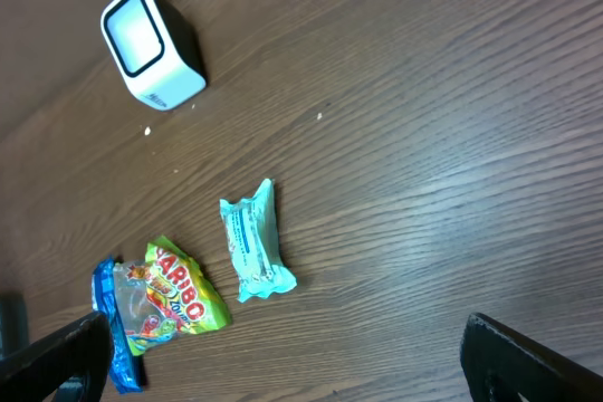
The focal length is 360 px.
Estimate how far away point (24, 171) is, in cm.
69.2
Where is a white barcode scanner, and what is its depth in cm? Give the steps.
Location: (152, 45)
Opposite edges: (118, 65), (192, 31)
Apparent size = sqrt((192 - 118)**2 + (65 - 31)**2) = 81 px
Physical size ~ 10.6 cm
Distance = focal length * physical size / apparent size = 360 * 10.6 / 81 = 47.1 cm
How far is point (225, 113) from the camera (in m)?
0.46
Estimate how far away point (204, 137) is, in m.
0.47
